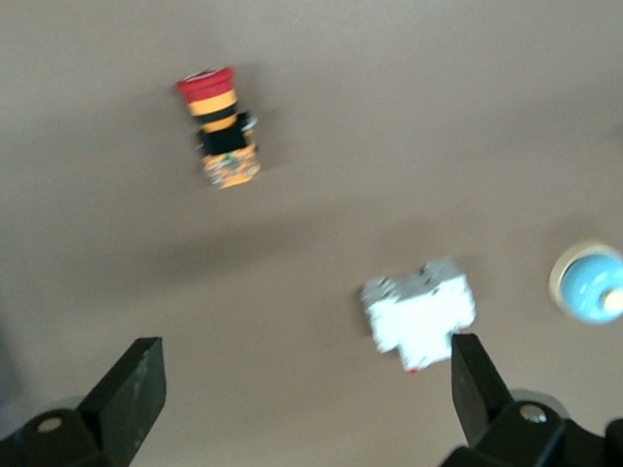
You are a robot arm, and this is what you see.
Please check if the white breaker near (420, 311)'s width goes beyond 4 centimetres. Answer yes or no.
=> Yes
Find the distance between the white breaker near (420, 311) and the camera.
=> 37.0 centimetres
